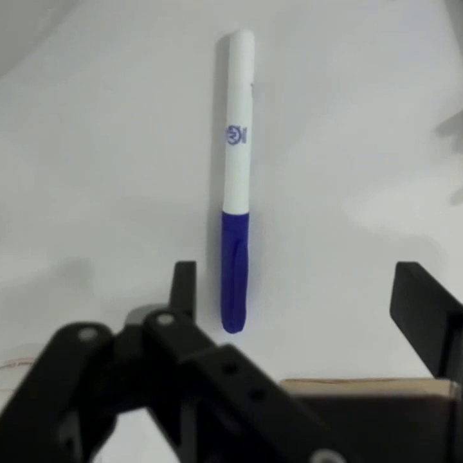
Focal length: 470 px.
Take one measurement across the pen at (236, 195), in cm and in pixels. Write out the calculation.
True size ≈ 13.6 cm
Edges: (232, 332), (242, 30)
Apparent size = sqrt((242 - 232)^2 + (332 - 30)^2) = 302 px
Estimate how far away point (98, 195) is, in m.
0.210
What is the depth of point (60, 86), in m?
0.192
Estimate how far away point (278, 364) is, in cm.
25.0
